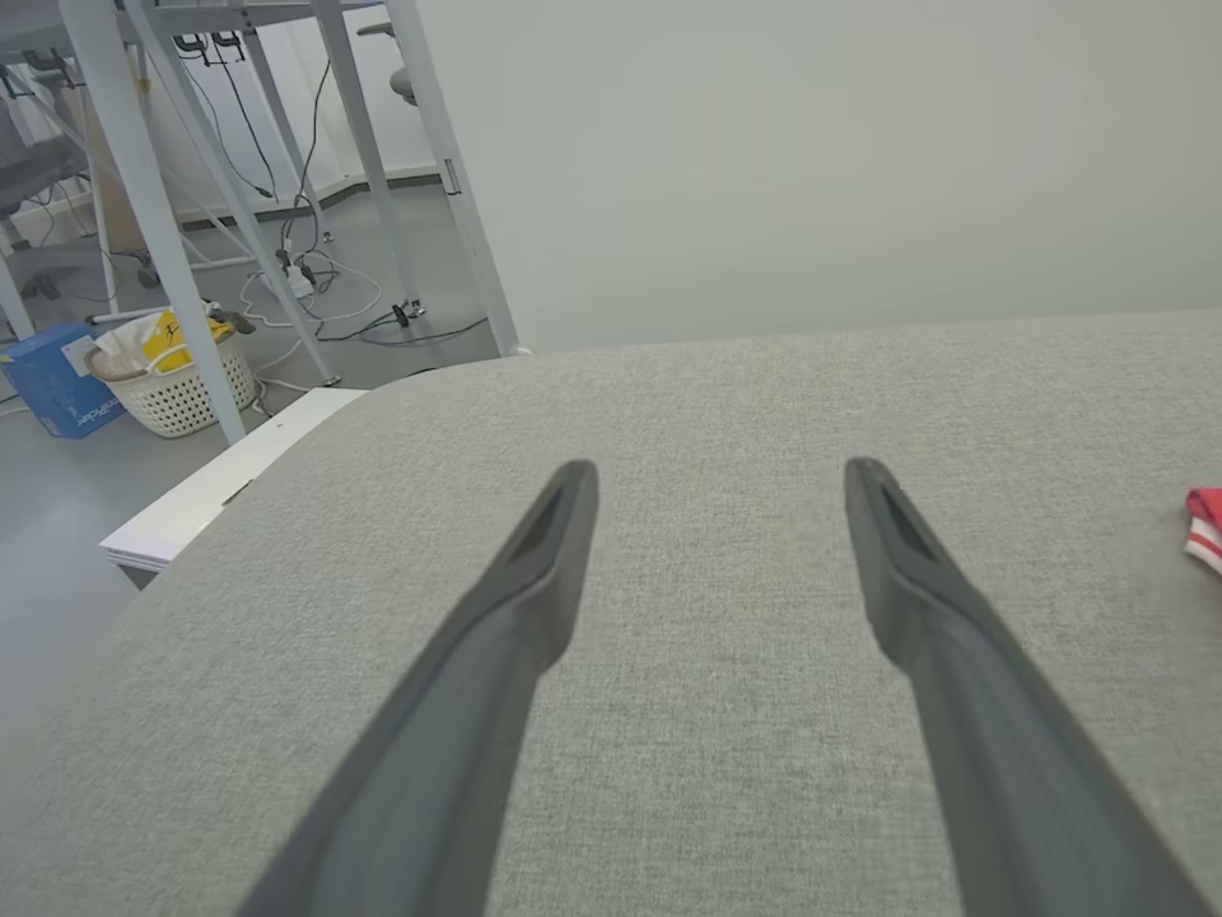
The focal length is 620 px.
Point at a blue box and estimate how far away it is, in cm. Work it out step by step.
Pixel: (60, 387)
Opposite edges: (38, 332), (84, 437)
Apparent size = √((84 − 38)² + (437 − 332)²) = 115 px
True size ≈ 23.6 cm
Distance = focal length × true size / apparent size = 620 × 23.6 / 115 = 127.2 cm
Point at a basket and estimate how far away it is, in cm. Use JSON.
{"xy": [182, 387], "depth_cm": 120.6}
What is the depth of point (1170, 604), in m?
0.206
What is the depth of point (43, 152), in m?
1.909
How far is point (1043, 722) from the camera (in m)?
0.062
